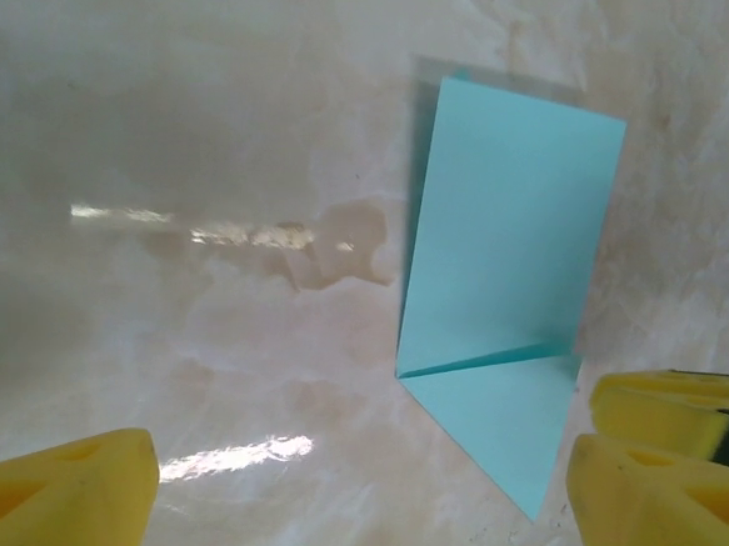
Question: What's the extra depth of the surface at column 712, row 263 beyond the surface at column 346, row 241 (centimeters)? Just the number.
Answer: 18.1

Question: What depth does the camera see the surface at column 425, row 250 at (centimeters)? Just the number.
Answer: 17.5

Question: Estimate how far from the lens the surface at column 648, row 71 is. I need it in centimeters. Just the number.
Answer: 25.0

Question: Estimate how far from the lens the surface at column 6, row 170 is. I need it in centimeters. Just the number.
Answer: 10.1

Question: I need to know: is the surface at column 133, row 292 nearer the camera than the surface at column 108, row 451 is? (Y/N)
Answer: N

